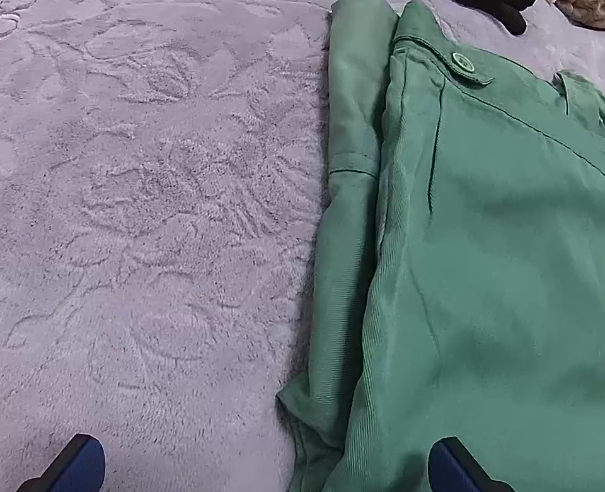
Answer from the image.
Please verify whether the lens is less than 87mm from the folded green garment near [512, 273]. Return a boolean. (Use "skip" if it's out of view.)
false
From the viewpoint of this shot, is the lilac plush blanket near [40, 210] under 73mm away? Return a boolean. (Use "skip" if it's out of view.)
false
